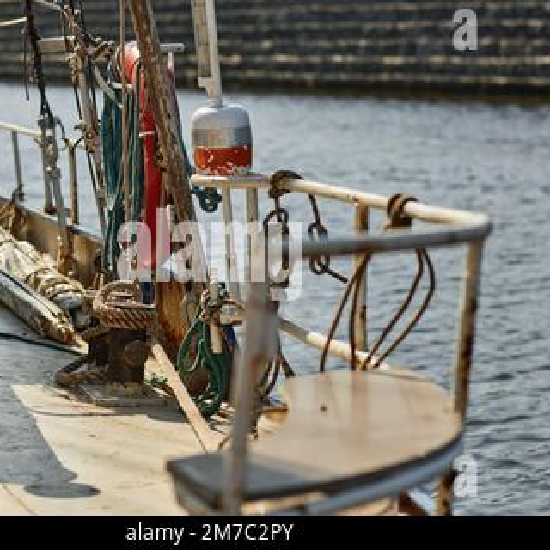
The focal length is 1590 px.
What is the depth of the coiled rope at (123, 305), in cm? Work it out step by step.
Opposite edges: (91, 305), (154, 305)
True size: about 29.2 cm
Apparent size = 154 - 91 = 63 px
Distance from the camera = focal length * true size / apparent size = 1590 * 29.2 / 63 = 737.0 cm
